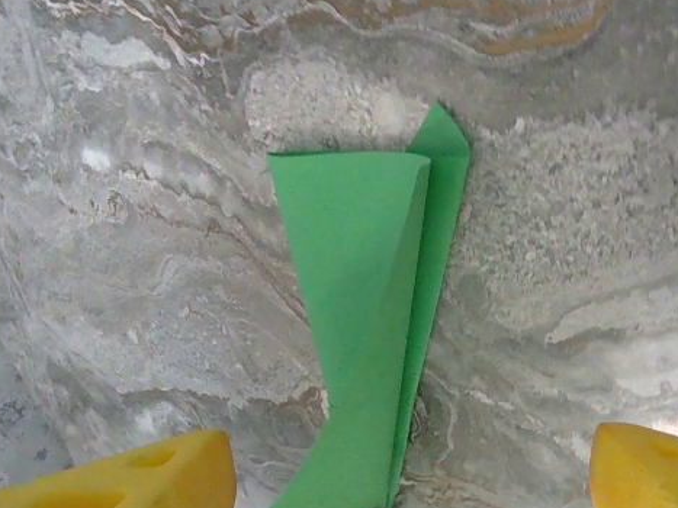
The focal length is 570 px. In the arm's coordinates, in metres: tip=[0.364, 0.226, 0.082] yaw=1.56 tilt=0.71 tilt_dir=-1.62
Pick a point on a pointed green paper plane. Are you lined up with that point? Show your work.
Pointed green paper plane: at (368, 216)
Going straight down, the gripper lands at: (584, 301)
Error right in the picture ≈ -0.066 m
Error up in the picture ≈ 0.007 m
Picture right, in the arm's axes = (cos(yaw), sin(yaw)) = (cos(1.56), sin(1.56)) = (0.011, 1.000)
Picture up, in the arm's axes = (-sin(yaw), cos(yaw)) = (-1.000, 0.011)
Move = error right × picture right + error up × picture up = -0.066 × (0.011, 1.000) + 0.007 × (-1.000, 0.011) = (-0.008, -0.066) m
New position = tip + move = (0.364, 0.226) + (-0.008, -0.066) = (0.356, 0.160) m
Distance to move = √((-0.008)² + (-0.066)²) = 0.066 m
Lined up (within 0.02 m)? 0.066 ≥ 0.02, so no
